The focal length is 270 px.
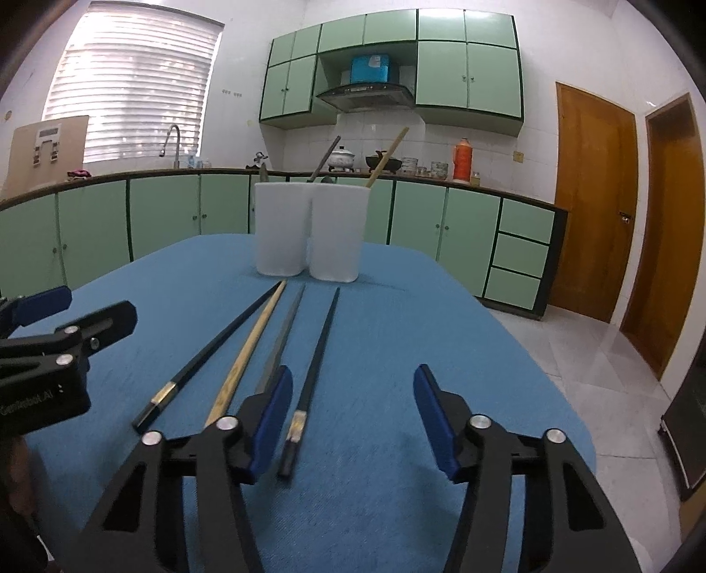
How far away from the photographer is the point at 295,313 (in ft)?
0.807

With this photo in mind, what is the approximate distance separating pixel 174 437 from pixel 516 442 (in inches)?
5.77

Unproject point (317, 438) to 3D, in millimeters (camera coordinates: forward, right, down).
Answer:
(121, -18, 67)

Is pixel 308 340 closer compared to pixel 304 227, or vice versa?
pixel 308 340

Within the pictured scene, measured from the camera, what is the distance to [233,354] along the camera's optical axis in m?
0.177

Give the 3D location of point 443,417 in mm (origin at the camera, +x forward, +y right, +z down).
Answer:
(79, 29, 38)

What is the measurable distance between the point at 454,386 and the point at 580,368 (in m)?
1.456

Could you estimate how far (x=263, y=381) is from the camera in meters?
0.152

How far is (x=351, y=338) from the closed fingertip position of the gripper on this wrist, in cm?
8.6

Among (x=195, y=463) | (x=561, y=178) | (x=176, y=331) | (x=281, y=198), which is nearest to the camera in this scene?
(x=195, y=463)

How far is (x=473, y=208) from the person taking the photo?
152.1 centimetres

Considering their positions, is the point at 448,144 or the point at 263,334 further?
the point at 448,144

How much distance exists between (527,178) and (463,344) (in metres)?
2.207

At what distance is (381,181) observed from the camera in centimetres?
174.0

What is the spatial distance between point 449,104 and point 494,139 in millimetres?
563

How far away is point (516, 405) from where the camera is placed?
147mm

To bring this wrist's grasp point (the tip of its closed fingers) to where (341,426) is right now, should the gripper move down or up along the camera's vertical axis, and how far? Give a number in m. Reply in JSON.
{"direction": "down", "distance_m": 0.028}

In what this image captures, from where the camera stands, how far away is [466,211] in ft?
5.078

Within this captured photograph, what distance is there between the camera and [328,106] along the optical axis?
2030 mm

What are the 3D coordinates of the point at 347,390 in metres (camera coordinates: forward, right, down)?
(0.158, -0.003, 0.053)

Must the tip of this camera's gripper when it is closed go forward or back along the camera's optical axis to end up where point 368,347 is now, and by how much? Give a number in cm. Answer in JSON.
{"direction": "forward", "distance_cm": 7.5}

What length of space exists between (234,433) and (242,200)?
76.45 inches

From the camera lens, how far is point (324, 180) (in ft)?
6.247

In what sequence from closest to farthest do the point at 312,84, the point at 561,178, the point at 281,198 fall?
the point at 281,198 → the point at 561,178 → the point at 312,84

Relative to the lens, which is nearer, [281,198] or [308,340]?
[308,340]

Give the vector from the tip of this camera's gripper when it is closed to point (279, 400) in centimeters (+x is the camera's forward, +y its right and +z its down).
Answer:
(-3.4, -2.9, 0.1)
